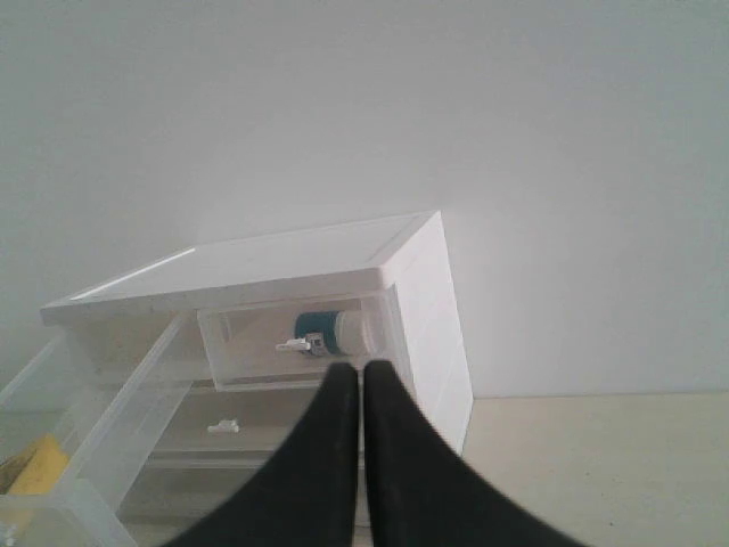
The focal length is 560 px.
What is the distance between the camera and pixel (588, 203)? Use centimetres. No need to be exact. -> about 60 centimetres
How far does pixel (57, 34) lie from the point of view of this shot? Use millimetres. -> about 722 millimetres
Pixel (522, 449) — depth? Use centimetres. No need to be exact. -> about 58 centimetres
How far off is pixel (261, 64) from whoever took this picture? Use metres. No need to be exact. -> about 0.66 metres
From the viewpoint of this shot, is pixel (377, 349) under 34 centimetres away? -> no
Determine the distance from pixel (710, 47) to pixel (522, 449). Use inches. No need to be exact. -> about 17 inches
